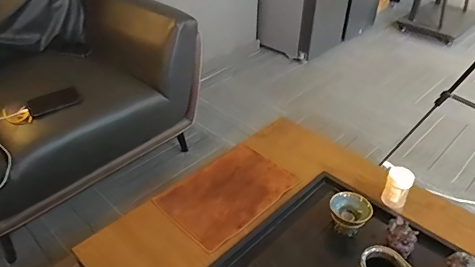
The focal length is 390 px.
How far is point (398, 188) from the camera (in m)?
0.744
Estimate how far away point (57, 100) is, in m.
1.236
